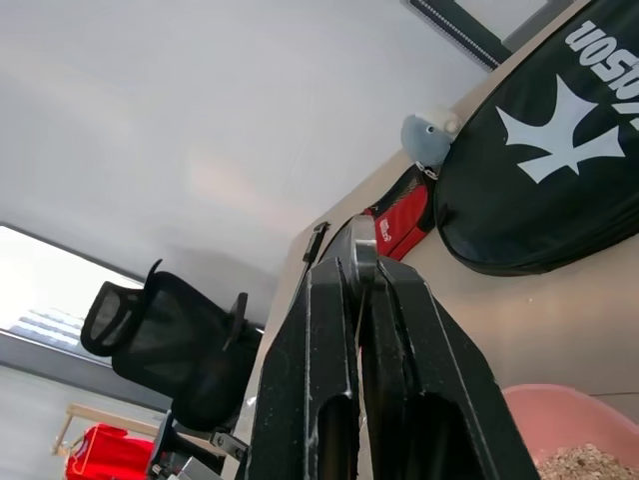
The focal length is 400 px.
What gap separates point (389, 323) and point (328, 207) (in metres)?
1.045

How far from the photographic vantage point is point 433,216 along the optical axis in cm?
44.7

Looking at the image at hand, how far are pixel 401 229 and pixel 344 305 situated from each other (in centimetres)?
41.7

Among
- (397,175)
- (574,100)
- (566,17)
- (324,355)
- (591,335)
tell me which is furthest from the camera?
(397,175)

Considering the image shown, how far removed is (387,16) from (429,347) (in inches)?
29.22

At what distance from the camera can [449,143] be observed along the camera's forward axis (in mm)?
443

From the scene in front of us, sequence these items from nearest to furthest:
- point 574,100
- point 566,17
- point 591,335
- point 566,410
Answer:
point 566,410
point 591,335
point 574,100
point 566,17

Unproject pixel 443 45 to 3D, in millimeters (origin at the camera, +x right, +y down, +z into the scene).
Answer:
(229, -343, 688)

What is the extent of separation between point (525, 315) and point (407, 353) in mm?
280

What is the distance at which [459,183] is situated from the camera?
399 mm

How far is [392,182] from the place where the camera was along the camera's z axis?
1.896 ft

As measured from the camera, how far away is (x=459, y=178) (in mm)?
404

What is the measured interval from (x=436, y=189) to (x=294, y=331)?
40.0cm

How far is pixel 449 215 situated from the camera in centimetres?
39.3

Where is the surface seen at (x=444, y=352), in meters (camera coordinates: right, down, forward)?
(0.021, 0.018, 0.062)

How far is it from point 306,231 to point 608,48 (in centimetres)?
63.1

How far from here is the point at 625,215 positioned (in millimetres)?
247

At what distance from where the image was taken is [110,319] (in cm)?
138.5

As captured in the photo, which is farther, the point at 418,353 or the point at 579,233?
the point at 579,233

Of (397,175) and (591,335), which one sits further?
(397,175)

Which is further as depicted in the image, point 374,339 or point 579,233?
point 579,233

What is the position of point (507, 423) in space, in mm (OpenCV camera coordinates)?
(28, 27, 56)

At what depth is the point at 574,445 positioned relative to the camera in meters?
0.208
